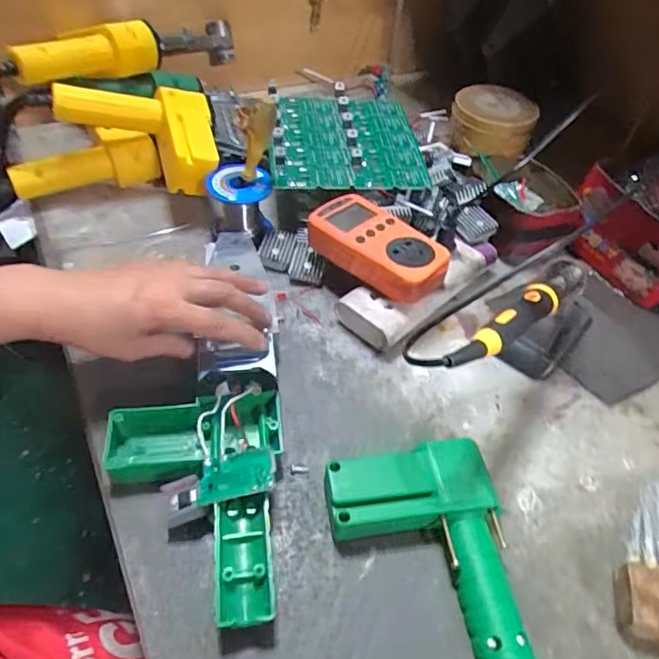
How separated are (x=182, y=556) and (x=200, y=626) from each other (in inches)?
1.72

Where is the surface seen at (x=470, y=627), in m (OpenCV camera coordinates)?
(0.084, 0.179, 0.310)

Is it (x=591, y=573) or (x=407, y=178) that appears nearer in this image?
(x=591, y=573)

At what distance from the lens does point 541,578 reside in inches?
13.34

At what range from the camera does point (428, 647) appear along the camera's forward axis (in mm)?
311

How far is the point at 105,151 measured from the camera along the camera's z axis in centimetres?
53.4

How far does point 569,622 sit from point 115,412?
12.87 inches

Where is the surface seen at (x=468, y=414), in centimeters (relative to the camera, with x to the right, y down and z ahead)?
(11.3, 6.9, 42.1)

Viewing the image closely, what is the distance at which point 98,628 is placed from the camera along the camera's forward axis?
46.8 centimetres

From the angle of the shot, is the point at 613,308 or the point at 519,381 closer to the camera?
the point at 519,381

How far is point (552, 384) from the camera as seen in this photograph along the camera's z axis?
444 millimetres

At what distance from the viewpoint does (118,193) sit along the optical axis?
568mm

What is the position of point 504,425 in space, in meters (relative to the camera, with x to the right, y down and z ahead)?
(0.142, 0.078, 0.419)

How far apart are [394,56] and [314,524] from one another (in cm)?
79.0

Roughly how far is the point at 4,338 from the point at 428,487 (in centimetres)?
30.5

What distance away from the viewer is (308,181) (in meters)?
0.52

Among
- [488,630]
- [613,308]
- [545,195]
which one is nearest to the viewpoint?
[488,630]

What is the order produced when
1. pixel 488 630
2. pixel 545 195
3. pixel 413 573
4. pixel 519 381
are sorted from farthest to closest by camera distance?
pixel 545 195 > pixel 519 381 > pixel 413 573 > pixel 488 630

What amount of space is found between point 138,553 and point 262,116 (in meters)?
0.37

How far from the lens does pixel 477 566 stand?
1.063 feet

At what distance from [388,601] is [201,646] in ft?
0.38

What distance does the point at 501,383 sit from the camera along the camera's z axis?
44.2 cm

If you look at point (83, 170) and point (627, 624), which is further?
point (83, 170)
